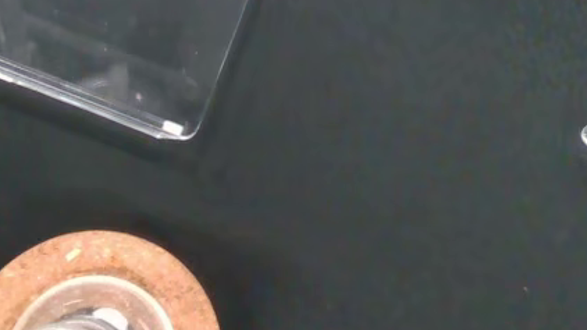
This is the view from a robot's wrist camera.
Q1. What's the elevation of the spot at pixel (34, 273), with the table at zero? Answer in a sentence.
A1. Measured up from the table, the spot at pixel (34, 273) is at 1 inch.

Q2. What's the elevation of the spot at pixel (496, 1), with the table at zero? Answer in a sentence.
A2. The spot at pixel (496, 1) is 0 inches above the table.

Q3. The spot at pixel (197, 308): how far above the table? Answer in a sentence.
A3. The spot at pixel (197, 308) is 1 inch above the table.

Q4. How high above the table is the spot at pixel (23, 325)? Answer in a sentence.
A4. Measured up from the table, the spot at pixel (23, 325) is at 1 inch.

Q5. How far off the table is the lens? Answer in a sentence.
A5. The lens's height over the table is 12 inches.

